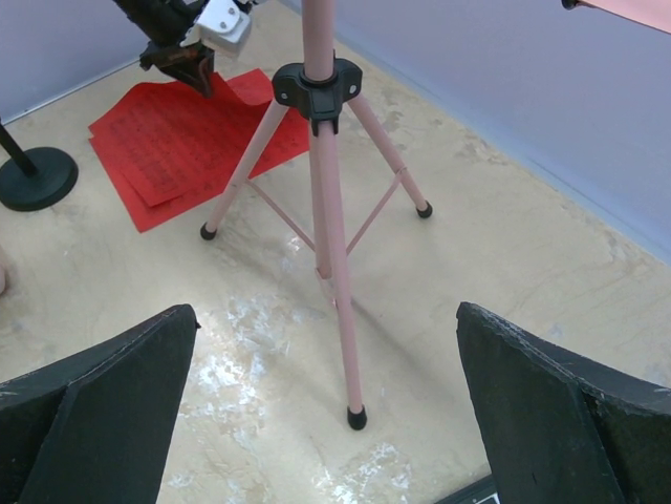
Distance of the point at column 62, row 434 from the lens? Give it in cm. The depth is 7.4 centimetres.
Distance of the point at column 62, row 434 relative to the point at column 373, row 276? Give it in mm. Straight line: 495 millimetres.
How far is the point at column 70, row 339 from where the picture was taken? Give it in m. 0.514 metres from the camera.
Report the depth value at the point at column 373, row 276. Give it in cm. Close to 56.0 centimetres.
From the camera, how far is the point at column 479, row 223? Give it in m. It's roughly 0.604 metres from the lens.
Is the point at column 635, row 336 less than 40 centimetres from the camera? No.
